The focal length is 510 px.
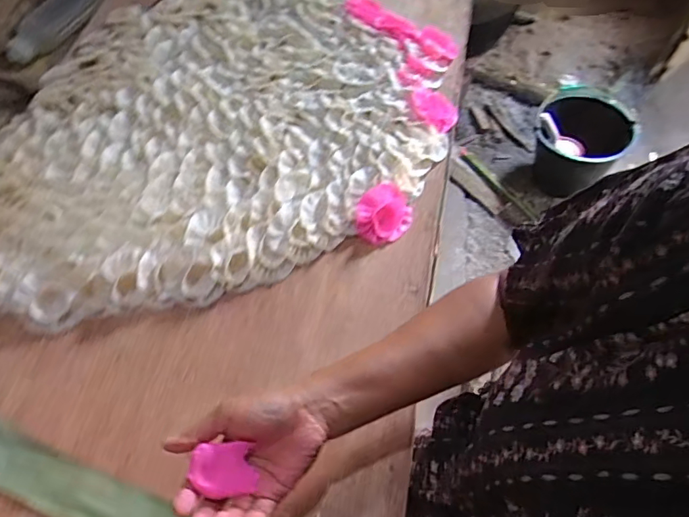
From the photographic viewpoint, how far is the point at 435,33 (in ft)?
2.674

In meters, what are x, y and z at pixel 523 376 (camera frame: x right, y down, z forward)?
(0.124, 0.082, 0.352)

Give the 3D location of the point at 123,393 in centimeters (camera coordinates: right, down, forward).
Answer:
(-24.0, 14.6, 55.3)

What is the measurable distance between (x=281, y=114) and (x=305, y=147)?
7.4cm

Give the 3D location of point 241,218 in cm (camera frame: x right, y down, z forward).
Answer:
(-12.7, -5.0, 62.8)

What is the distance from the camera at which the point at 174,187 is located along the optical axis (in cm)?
65.4

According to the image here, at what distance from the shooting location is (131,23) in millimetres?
828

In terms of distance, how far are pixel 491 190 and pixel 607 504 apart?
166.5 cm

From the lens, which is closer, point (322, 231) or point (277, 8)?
point (322, 231)

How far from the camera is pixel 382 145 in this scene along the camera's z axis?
69.9 centimetres

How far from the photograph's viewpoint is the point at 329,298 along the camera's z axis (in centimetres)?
60.8

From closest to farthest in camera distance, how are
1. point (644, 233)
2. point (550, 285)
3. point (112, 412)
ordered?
point (644, 233), point (550, 285), point (112, 412)

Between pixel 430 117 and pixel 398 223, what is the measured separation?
189 millimetres

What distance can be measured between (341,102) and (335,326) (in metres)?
0.339

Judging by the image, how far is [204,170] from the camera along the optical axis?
68.0 centimetres

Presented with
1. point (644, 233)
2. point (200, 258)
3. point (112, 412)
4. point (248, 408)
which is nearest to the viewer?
point (644, 233)

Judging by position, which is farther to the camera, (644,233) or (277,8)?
(277,8)

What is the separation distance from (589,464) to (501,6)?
1637 mm

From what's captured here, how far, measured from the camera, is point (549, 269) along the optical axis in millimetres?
364

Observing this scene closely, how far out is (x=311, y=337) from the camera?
0.590 m

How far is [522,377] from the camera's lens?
352 mm

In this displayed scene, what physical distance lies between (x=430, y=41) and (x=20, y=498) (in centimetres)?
79.3

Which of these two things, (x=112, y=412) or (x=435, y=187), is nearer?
(x=112, y=412)
